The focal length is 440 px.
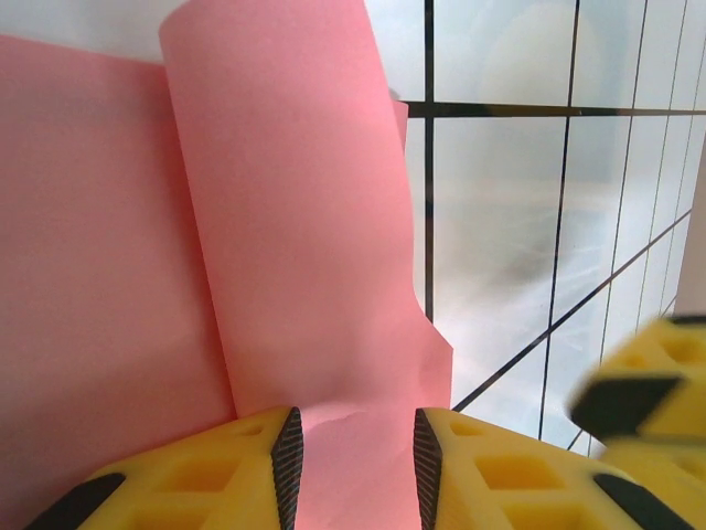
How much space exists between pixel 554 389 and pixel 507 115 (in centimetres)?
15.4

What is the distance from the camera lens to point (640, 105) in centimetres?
25.8

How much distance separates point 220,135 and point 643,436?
12.5cm

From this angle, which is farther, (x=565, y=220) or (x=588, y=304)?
(x=588, y=304)

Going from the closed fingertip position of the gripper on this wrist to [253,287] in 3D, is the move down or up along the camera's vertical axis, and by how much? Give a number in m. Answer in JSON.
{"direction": "up", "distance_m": 0.030}

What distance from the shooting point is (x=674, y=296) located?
1.605ft

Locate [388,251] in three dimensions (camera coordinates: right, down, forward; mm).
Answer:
(9, -4, 109)

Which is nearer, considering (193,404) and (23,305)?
(23,305)

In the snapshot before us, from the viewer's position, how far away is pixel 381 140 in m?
0.100

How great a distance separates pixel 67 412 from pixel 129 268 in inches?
0.91

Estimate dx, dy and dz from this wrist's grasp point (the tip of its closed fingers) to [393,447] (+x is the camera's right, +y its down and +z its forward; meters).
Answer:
(0.011, 0.018, 0.031)

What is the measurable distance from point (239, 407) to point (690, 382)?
0.343 ft

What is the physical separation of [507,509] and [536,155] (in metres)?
0.141

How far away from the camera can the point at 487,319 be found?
0.159m

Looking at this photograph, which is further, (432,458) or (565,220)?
(565,220)

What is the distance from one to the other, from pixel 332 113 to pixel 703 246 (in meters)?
0.613

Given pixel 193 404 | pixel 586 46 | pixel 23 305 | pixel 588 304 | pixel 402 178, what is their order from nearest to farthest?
pixel 23 305, pixel 193 404, pixel 402 178, pixel 586 46, pixel 588 304

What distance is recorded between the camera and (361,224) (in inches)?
3.95

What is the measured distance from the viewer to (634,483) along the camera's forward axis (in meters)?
0.060

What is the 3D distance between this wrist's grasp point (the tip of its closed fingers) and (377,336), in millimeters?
24

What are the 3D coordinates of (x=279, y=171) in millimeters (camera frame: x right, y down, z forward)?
(-13, -18, 82)

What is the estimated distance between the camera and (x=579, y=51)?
7.03 inches

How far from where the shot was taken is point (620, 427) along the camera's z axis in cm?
11.3

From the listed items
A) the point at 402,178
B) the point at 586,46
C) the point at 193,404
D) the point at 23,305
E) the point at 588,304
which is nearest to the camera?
the point at 23,305

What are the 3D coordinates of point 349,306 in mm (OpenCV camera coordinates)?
(0, 9, 101)

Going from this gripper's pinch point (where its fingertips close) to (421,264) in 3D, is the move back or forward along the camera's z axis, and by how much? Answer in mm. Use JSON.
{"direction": "forward", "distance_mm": 30}

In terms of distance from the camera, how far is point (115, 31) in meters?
0.060
